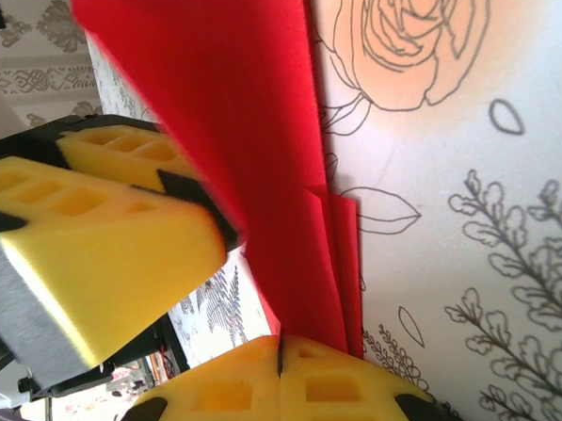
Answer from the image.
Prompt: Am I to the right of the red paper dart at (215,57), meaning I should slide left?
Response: Yep

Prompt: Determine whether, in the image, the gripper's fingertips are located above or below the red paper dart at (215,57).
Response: Below

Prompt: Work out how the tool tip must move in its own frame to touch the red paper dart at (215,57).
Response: Left by 0.014 metres, up by 0.068 metres and forward by 0.018 metres

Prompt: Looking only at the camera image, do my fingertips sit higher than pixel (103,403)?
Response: Yep

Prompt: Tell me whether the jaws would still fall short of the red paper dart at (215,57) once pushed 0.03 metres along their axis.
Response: Nope

